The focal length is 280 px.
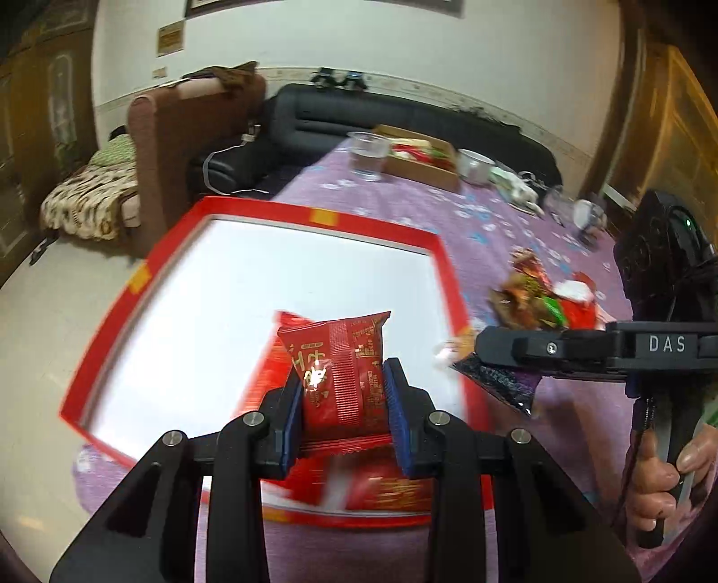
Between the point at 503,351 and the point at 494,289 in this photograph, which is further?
the point at 494,289

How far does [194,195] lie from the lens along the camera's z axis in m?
1.142

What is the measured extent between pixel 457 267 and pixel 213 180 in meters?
1.162

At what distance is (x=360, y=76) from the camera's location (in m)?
1.263

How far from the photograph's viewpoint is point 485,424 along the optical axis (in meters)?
0.147

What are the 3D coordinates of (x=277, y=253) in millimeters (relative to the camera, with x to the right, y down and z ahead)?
(-65, -39, 256)

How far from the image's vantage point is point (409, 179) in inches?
18.95

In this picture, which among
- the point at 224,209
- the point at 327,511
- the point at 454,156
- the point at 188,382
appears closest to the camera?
the point at 327,511

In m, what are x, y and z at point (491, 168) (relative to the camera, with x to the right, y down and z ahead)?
(0.332, -0.287, 0.519)

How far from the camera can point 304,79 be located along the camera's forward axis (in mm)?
1354

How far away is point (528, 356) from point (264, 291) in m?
0.192

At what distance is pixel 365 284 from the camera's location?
0.246 meters

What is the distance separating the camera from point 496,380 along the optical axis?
5.11 inches

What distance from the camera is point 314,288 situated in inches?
9.14

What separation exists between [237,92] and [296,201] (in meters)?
1.274

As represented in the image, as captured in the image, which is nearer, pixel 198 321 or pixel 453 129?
pixel 198 321

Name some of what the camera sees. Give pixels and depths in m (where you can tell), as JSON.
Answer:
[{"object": "red snack packet", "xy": [341, 368], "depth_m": 0.103}, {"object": "brown armchair", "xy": [189, 148], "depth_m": 0.995}, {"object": "white bowl", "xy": [476, 166], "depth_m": 0.499}, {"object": "red-rimmed box", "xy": [287, 215], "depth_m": 0.280}, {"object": "clear plastic cup", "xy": [368, 155]}]

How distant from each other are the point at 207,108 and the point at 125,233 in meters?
0.790
